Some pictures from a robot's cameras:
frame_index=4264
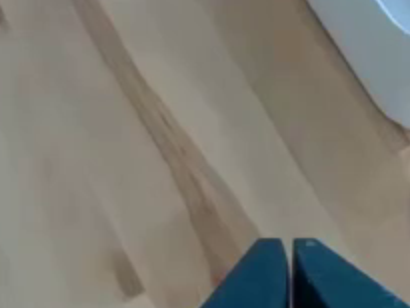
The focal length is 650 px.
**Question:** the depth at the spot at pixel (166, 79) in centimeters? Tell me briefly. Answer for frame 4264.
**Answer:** Roughly 31.4 cm.

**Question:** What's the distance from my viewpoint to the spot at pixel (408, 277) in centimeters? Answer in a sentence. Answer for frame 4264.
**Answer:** I'd estimate 28.8 cm.

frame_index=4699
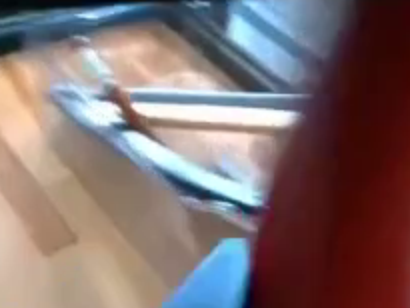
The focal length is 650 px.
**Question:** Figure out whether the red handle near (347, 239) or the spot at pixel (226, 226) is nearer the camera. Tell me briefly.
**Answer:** The red handle near (347, 239).

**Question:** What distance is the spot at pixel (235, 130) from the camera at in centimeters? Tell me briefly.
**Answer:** Approximately 39.2 cm.

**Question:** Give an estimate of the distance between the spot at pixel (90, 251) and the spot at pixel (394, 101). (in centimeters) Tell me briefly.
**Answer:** Close to 34.3 cm.

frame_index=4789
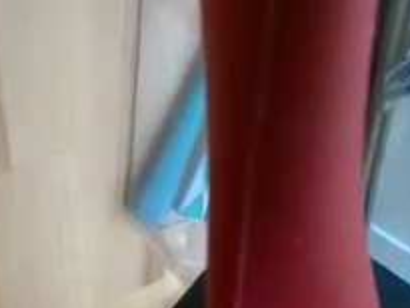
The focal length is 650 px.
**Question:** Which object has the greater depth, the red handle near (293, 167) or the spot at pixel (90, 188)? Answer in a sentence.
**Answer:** The spot at pixel (90, 188), it's more distant.

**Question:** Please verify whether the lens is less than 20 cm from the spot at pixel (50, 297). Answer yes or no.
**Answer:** no

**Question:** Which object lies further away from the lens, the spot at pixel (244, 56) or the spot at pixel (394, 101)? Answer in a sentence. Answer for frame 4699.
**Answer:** It's the spot at pixel (244, 56).

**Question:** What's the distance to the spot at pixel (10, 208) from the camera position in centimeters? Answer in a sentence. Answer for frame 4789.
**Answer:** Its depth is about 26.4 cm.

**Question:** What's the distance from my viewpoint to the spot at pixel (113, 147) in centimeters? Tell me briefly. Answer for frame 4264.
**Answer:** 29.9 cm.

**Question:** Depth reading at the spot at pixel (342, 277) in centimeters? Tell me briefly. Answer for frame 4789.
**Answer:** Maybe 6.4 cm.

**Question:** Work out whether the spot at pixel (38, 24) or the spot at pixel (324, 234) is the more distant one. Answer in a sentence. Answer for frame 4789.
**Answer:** That would be the spot at pixel (38, 24).

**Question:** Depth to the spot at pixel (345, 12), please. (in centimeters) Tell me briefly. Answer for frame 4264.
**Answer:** Estimated at 30.2 cm.

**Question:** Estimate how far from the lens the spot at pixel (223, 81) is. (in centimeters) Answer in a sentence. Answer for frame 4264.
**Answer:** Its depth is about 31.6 cm.

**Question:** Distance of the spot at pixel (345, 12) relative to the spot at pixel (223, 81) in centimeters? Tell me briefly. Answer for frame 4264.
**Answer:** Close to 6.6 cm.

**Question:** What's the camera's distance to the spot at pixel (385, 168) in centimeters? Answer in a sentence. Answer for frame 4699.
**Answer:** The depth is 6.3 cm.

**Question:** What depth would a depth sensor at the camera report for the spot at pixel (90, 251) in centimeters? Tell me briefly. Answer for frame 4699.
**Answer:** Roughly 38.8 cm from the viewpoint.

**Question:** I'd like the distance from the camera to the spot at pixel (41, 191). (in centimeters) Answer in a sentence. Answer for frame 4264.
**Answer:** The depth is 28.9 cm.

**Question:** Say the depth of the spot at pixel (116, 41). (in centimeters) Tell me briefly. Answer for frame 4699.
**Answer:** 56.3 cm, roughly.

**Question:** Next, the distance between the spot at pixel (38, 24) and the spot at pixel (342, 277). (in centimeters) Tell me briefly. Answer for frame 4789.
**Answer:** Just about 19.7 cm.

